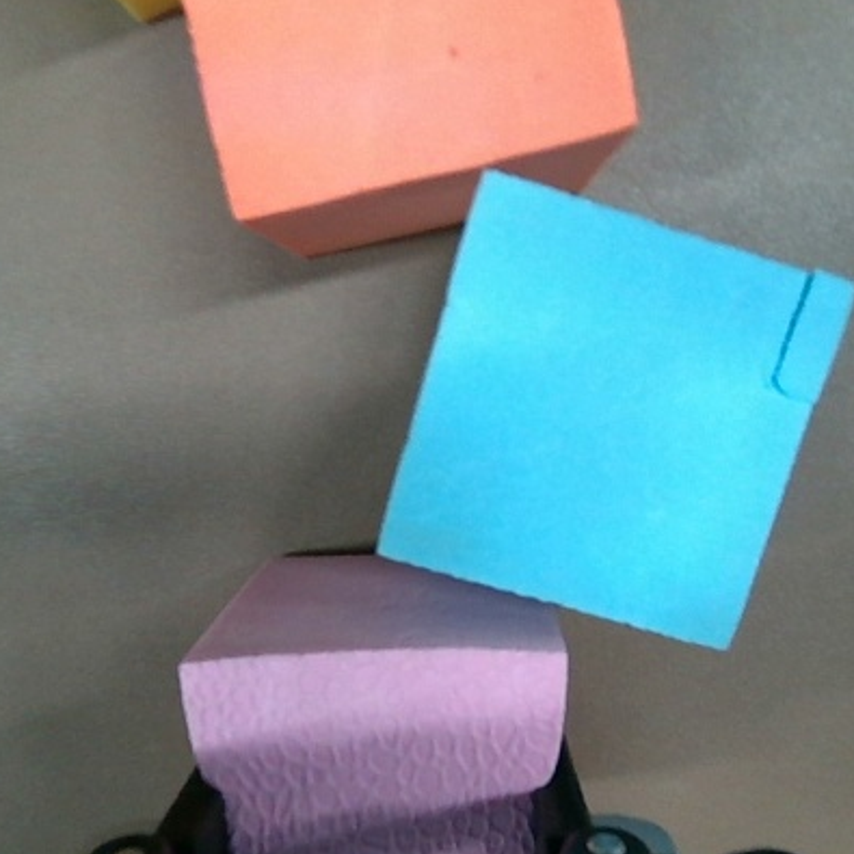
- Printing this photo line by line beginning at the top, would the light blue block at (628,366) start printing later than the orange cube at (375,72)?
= yes
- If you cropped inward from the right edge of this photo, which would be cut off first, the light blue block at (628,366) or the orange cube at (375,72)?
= the light blue block
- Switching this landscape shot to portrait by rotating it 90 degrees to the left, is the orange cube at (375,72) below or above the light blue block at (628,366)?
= below
